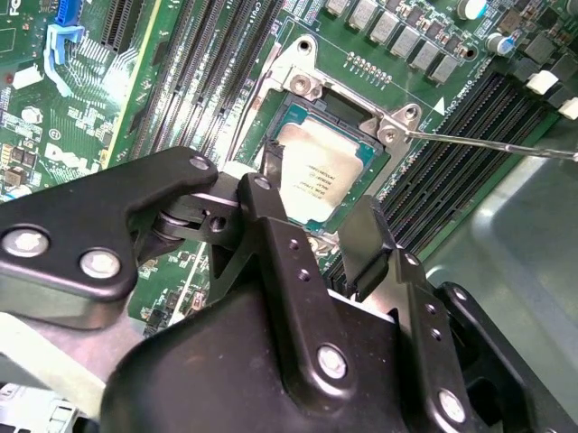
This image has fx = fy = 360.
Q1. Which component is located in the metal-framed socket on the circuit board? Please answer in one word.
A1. Processor

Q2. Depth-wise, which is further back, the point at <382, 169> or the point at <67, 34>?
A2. point at <382, 169>

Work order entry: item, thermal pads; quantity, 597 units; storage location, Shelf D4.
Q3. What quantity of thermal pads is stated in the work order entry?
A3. The stated quantity is 597 units.

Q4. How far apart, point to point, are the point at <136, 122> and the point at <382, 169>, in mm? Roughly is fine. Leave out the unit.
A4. 114

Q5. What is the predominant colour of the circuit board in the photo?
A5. Green

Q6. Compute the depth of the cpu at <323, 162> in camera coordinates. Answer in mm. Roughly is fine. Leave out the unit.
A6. 164

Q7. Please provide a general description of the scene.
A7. A black mechanical gripper with visible metal fasteners is positioned over a green computer motherboard. A processor rests in a metal-framed socket between banks of long, dark slots, and a thin metal lever extends to the right. A smooth grey metallic surface is visible along the right side.

